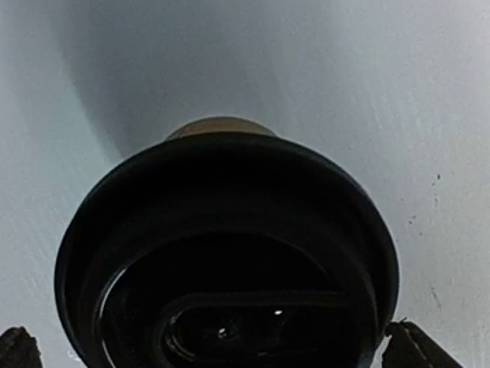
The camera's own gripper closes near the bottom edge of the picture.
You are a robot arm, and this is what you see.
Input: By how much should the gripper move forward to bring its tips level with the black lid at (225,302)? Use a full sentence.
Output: Measured along the approach axis, the fingertips are short of the black lid at (225,302) by 1.0 centimetres.
